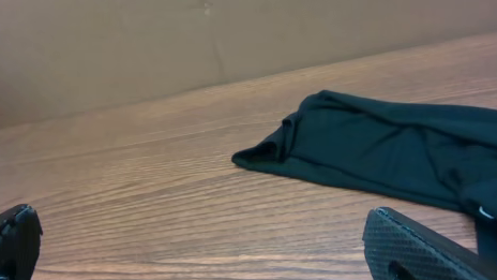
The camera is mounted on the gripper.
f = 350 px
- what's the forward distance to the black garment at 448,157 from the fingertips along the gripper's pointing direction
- The along-axis distance from the fingertips to the black garment at 448,157 works out to 188 millimetres.
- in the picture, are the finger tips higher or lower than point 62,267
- In the picture, the finger tips appear higher than point 62,267.
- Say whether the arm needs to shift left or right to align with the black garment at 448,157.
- In this image, the black garment at 448,157 sits on the gripper's right.
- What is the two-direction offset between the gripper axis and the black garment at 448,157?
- The sideways and vertical offset from the gripper's axis to the black garment at 448,157 is 220 millimetres to the right and 106 millimetres down.
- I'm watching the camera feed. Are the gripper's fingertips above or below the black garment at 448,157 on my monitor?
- The gripper's fingertips appear below the black garment at 448,157 in the shot.
